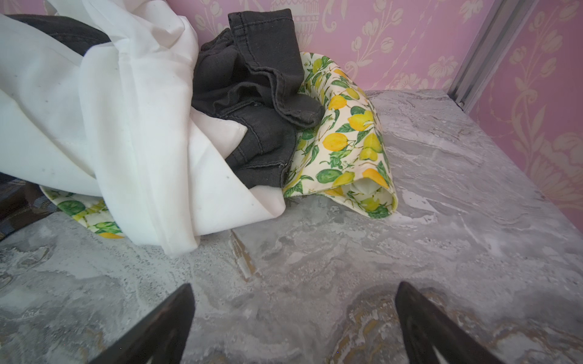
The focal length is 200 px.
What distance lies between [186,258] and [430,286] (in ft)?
0.69

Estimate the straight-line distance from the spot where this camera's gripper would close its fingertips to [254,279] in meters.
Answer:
0.09

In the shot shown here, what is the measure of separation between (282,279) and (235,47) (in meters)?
0.29

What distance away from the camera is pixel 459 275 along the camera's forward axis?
0.561ft

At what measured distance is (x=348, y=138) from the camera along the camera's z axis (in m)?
0.20

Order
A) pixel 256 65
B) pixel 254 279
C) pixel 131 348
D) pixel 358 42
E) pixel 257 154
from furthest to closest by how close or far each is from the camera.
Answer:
pixel 358 42 > pixel 256 65 > pixel 257 154 > pixel 254 279 > pixel 131 348

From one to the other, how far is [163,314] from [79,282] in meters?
0.18

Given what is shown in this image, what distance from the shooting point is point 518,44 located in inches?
12.32

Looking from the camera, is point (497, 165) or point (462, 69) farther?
point (462, 69)

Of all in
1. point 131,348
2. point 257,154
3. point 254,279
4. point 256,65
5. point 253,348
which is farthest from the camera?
point 256,65

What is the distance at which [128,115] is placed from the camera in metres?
0.15

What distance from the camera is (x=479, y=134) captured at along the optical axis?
29.2cm

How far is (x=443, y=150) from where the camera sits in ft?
0.89

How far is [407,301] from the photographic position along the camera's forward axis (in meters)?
0.09

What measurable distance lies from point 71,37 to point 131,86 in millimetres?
94

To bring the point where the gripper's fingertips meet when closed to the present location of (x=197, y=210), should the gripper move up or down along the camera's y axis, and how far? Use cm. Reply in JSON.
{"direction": "up", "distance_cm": 2.6}

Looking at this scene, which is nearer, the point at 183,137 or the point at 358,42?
the point at 183,137

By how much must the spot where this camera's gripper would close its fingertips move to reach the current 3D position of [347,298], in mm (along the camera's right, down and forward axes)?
(44, 40, 67)

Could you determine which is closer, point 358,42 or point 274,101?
point 274,101

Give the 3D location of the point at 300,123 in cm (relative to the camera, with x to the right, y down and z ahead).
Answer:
(0.9, -5.6, 22.8)

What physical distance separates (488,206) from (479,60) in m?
0.29

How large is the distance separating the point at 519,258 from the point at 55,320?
385mm

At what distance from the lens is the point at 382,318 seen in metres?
0.15

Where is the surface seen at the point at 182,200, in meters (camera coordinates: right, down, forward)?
(-0.082, 0.016, 0.152)

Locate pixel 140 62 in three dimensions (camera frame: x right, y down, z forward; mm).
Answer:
(-122, -85, 162)

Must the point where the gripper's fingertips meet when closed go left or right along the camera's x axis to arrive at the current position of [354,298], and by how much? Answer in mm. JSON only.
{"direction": "right", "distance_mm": 50}

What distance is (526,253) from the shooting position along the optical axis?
0.593ft
